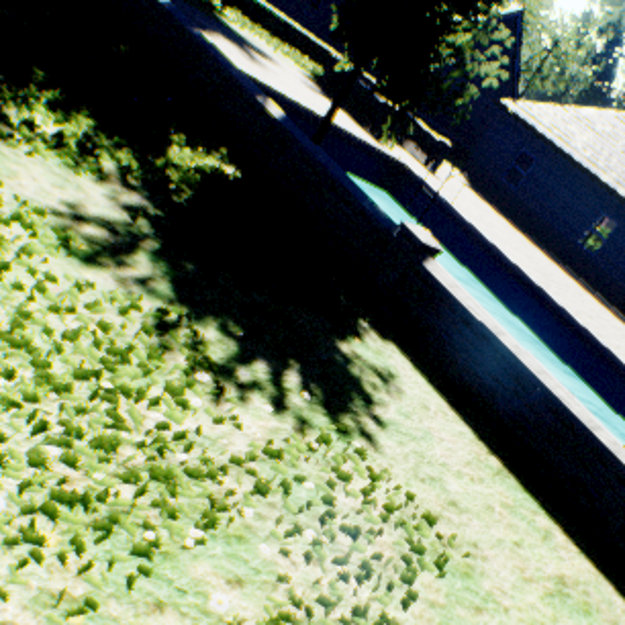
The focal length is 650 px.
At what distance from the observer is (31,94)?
24.8ft

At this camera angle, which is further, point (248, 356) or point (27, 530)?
point (248, 356)

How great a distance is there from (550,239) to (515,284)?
11231 mm

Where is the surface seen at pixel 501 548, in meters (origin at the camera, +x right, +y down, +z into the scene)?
(1.51, 1.89, 4.86)

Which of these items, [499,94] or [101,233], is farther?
[499,94]

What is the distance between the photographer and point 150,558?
10.3 ft

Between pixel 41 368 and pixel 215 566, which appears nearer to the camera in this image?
pixel 215 566

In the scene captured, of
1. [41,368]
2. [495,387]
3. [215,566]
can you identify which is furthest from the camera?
[495,387]

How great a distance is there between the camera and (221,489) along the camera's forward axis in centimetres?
384

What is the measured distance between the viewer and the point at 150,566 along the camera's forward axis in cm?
310

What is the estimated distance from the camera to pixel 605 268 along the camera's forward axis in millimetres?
26106

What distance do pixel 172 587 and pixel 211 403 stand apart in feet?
5.38

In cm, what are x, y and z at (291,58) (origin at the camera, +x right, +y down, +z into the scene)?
(-47, -874, 2602)

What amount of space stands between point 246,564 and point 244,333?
2.56 metres

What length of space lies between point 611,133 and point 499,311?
599 inches

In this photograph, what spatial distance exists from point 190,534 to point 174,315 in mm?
2283

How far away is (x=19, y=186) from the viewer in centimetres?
579

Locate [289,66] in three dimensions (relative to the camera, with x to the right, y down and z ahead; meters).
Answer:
(-0.50, -7.82, 24.04)

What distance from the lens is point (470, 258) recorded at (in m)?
19.3

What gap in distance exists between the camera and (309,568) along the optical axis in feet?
11.8

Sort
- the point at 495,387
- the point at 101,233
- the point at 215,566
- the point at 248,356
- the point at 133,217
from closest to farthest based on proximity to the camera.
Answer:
the point at 215,566 < the point at 248,356 < the point at 101,233 < the point at 133,217 < the point at 495,387

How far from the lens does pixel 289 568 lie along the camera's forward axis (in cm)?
352

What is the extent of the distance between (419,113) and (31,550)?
34.8m
